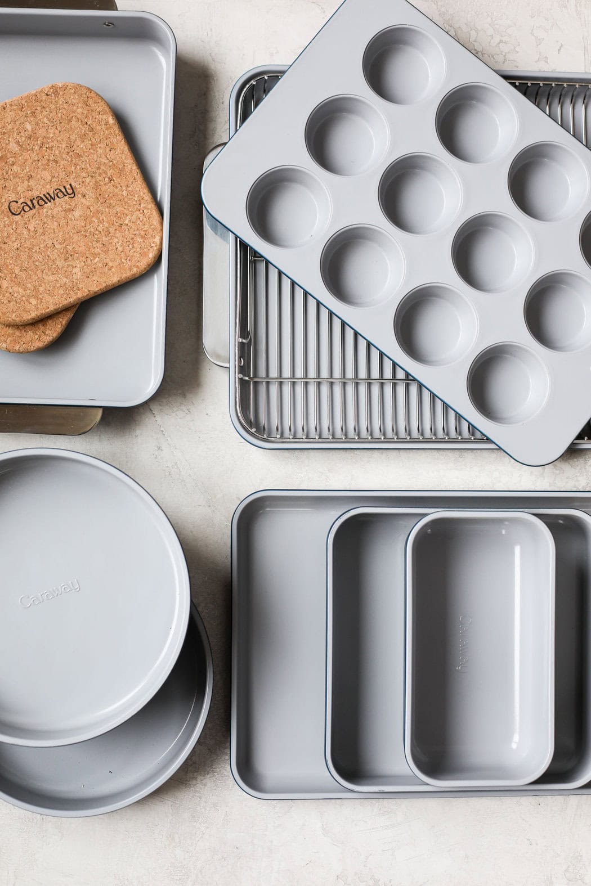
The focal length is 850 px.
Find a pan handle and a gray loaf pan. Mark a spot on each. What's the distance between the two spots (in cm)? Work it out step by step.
Pan handle: at (216, 284), depth: about 75.4 cm
Gray loaf pan: at (478, 648), depth: about 75.3 cm
Offset across the image: about 39.7 cm
Depth offset = 75.4 - 75.3 = 0.1 cm
Straight-line distance = sqrt(offset across the image^2 + depth offset^2) = sqrt(39.7^2 + 0.1^2) = 39.7 cm
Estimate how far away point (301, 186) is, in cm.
72.7
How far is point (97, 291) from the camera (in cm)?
72.2
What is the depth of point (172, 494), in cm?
76.4
